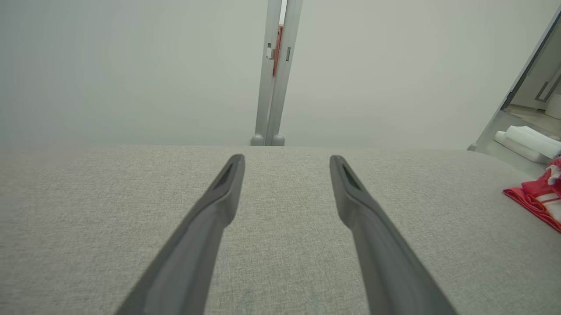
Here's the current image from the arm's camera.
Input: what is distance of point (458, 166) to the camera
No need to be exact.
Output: 42 cm.
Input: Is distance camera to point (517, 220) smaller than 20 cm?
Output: No.
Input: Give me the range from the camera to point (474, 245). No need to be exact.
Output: 23 cm.
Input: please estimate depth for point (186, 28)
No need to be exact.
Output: 49 cm.
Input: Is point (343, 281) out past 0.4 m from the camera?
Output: No.
